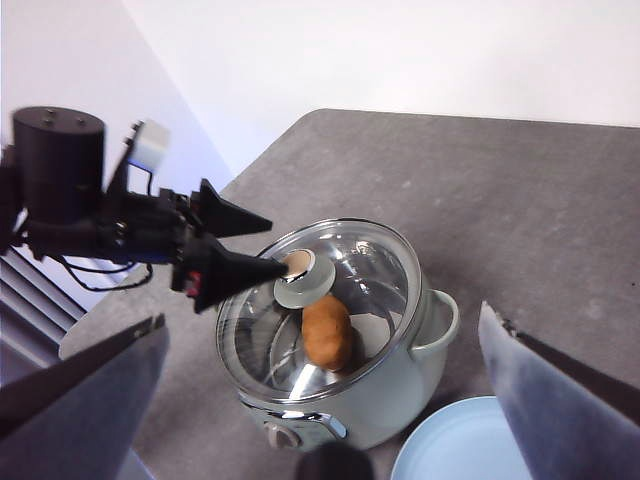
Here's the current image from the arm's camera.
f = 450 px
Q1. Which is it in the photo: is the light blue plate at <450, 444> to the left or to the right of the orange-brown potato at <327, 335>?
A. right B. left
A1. A. right

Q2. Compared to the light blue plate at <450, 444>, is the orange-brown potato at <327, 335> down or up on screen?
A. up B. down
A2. A. up

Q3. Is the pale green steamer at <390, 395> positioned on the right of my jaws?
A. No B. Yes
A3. B. Yes

